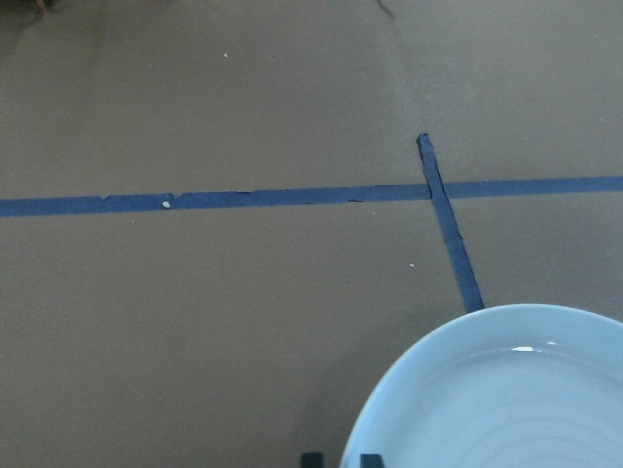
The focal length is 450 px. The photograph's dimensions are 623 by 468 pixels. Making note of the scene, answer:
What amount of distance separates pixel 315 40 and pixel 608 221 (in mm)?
217

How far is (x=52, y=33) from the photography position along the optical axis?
0.909 ft

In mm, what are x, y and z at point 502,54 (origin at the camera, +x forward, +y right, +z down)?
(331, 140, -134)

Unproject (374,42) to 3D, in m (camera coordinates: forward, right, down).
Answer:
(0.315, 0.043, -0.135)

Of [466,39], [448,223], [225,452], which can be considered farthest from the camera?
[466,39]

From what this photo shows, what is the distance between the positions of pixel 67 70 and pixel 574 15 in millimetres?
389

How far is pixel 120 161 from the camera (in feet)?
0.77

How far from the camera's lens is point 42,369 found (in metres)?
0.18

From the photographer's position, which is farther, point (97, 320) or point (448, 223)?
point (448, 223)

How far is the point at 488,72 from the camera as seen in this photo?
0.32m

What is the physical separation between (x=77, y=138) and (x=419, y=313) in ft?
0.65

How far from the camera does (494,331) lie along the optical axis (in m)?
0.20

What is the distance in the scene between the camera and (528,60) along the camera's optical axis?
33.1cm

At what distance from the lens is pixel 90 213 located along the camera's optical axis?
21.9 cm

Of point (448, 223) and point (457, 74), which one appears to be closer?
point (448, 223)

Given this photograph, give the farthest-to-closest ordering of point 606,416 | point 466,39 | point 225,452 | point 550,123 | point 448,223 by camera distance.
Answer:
point 466,39, point 550,123, point 448,223, point 606,416, point 225,452

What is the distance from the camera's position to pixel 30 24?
0.28m

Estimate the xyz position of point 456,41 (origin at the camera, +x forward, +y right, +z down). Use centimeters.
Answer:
(33.0, 10.5, -14.2)

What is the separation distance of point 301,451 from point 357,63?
237 millimetres

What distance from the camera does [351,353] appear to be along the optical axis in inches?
7.96

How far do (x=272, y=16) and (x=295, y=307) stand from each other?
215 millimetres

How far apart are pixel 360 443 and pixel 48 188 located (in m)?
0.19

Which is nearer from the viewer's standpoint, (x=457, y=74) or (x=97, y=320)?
(x=97, y=320)
